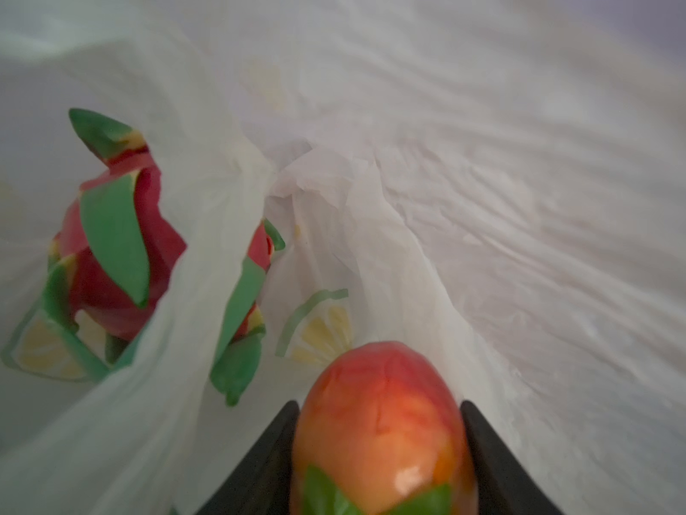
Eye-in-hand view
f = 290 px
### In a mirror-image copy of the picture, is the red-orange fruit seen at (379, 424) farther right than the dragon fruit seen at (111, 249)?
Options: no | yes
no

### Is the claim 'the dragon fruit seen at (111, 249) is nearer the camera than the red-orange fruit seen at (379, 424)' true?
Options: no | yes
no

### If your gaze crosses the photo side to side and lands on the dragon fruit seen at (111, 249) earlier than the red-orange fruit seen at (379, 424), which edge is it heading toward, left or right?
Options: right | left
right

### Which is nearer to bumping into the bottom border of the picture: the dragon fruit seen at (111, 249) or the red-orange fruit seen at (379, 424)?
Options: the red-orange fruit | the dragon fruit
the red-orange fruit

